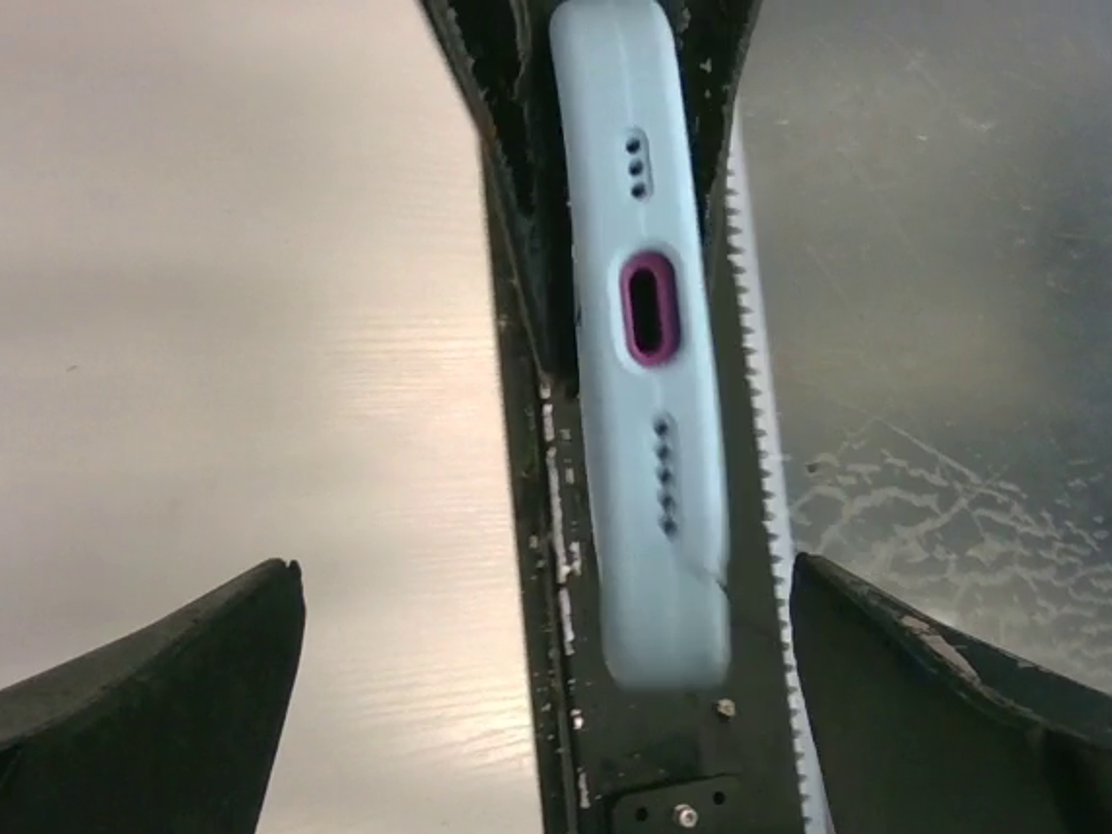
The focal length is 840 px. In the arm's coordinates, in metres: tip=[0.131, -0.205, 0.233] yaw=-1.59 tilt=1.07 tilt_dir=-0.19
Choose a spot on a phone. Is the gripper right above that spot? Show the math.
Phone: at (652, 432)
Where the gripper would land: (390, 594)
Error right in the image ≈ -0.012 m (as if seen from straight overhead; perspective puts the point's pixel right of the landing spot)
Error up in the image ≈ 0.010 m
Image right, in the arm's axes = (cos(yaw), sin(yaw)) = (cos(-1.59), sin(-1.59)) = (-0.019, -1.000)
Image up, in the arm's axes = (-sin(yaw), cos(yaw)) = (1.000, -0.019)
Move = error right × image right + error up × image up = -0.012 × (-0.019, -1.000) + 0.010 × (1.000, -0.019) = (0.010, 0.012) m
New position = tip + move = (0.131, -0.205) + (0.010, 0.012) = (0.141, -0.193) m
Distance to move = √(0.010² + 0.012²) = 0.016 m
Lined up (within 0.02 m)? 0.016 < 0.02, so yes
